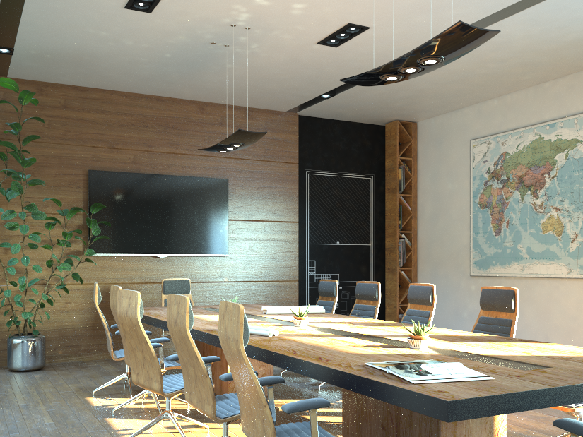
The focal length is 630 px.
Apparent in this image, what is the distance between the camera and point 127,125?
883 centimetres

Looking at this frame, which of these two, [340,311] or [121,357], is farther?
[340,311]

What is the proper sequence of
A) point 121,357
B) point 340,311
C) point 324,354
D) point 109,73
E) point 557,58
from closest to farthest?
1. point 324,354
2. point 121,357
3. point 557,58
4. point 109,73
5. point 340,311

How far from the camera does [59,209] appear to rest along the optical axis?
832 cm

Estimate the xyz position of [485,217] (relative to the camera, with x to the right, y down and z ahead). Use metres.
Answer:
(2.85, -0.01, 9.26)

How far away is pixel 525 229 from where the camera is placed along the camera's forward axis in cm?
861

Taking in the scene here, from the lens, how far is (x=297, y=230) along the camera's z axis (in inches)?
393

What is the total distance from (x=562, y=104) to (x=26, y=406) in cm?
720

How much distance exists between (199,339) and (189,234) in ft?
14.6

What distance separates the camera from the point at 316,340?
4140mm

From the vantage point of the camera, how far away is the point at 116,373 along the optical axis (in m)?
7.31

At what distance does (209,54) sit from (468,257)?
4.93 metres

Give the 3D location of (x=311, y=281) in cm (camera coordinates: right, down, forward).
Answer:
(33, 103, 1016)

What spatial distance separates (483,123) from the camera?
31.0ft

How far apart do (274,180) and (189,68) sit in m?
2.56

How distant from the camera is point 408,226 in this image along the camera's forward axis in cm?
1067

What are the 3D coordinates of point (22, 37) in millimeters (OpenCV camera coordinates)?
(-2842, -1915, 6741)

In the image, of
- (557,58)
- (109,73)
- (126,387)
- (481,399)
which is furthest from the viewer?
(109,73)

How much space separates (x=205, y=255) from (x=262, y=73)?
9.07 feet

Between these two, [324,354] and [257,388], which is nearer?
[257,388]

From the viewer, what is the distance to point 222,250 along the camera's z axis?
929 centimetres

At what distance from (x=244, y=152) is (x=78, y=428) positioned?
5.56 meters
